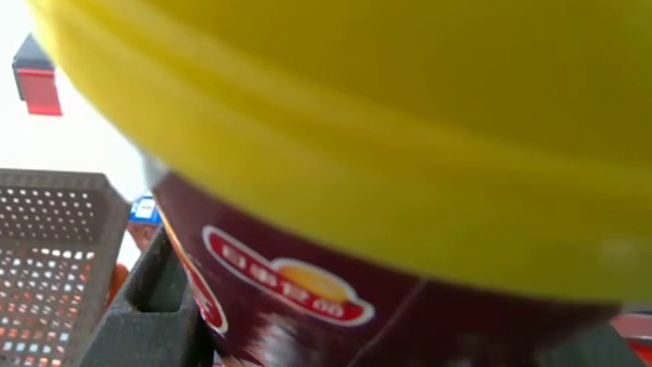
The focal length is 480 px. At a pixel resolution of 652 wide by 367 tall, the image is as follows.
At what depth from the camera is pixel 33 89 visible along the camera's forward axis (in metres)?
0.388

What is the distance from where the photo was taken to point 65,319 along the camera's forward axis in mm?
392

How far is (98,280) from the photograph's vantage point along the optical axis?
0.337 meters

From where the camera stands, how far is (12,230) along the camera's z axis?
396 millimetres

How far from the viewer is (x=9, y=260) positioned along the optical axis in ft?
1.350

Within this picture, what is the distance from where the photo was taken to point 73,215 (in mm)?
384

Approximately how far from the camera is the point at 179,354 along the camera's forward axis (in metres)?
0.072
